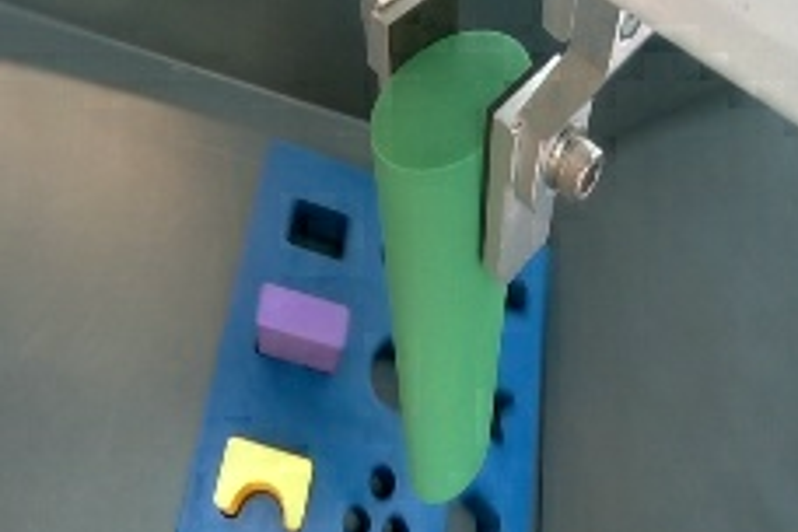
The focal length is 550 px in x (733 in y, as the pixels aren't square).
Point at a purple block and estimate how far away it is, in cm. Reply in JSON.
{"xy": [295, 327], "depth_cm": 32.8}
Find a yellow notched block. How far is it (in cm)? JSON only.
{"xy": [246, 467], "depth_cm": 30.2}
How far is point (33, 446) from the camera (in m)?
0.361
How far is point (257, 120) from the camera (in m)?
0.462
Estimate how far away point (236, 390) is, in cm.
35.9
